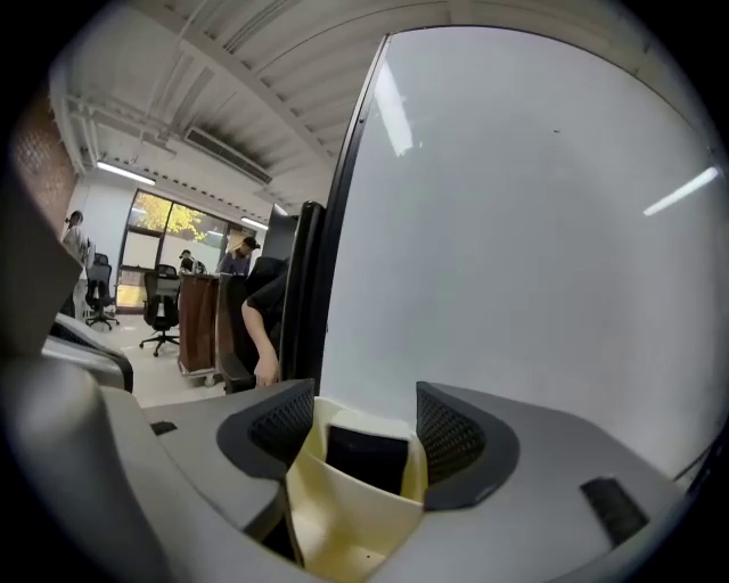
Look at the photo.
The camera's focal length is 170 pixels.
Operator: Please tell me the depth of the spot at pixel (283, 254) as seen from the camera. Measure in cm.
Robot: 132.6 centimetres
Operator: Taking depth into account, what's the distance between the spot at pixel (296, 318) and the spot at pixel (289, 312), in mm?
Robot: 8 millimetres
